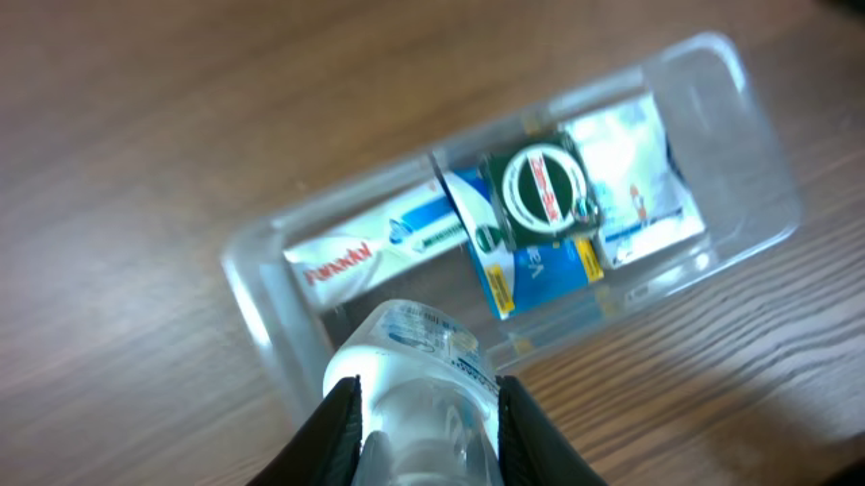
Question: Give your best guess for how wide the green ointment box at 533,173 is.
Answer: 0.063 metres

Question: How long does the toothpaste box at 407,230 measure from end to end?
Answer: 0.117 metres

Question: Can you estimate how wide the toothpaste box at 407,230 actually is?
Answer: 0.048 metres

